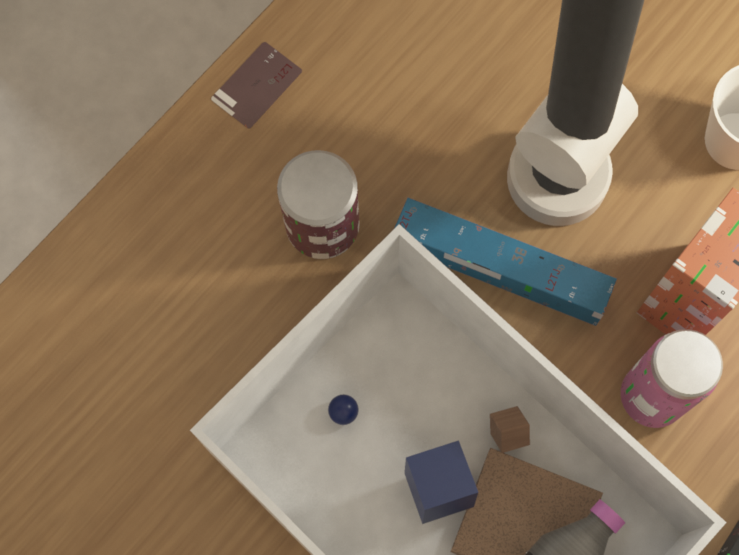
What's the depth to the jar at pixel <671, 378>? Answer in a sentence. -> The jar at pixel <671, 378> lies at roughly 41.2in from the camera.
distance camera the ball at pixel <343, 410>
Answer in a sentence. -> As far as I can tell, the ball at pixel <343, 410> is 45.6in from the camera.
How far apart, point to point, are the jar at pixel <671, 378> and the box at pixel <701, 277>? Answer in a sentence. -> The distance from the jar at pixel <671, 378> to the box at pixel <701, 277> is 3.6in.
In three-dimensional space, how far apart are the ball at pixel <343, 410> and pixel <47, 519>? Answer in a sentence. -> The ball at pixel <343, 410> and pixel <47, 519> are 11.7in apart.
